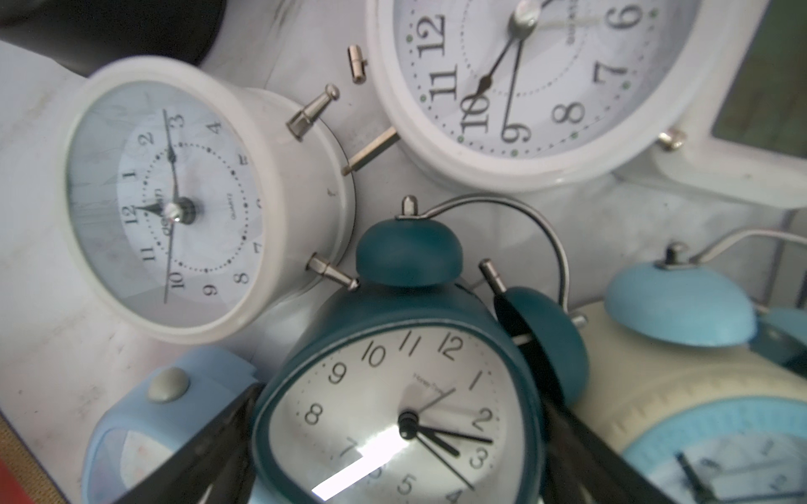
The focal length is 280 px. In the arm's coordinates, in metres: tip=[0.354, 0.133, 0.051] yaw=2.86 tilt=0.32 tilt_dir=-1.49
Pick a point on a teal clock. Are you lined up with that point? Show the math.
Teal clock: pixel (393, 414)
Where the gripper would land: (396, 402)
Offset right in the picture ≈ 0.000 m
Offset up in the picture ≈ 0.004 m
Picture right, in the arm's axes = (cos(yaw), sin(yaw)) = (cos(2.86), sin(2.86)) = (-0.961, 0.278)
Picture up, in the arm's axes = (-sin(yaw), cos(yaw)) = (-0.278, -0.961)
Move = offset right · picture right + offset up · picture up = 0.000 · (-0.961, 0.278) + 0.004 · (-0.278, -0.961) = (-0.001, -0.004) m
New position = tip + move = (0.354, 0.133) + (-0.001, -0.004) = (0.353, 0.129) m
Distance to move = √((-0.001)² + (-0.004)²) = 0.004 m
Lined up (within 0.02 m)? 0.004 < 0.02, so yes
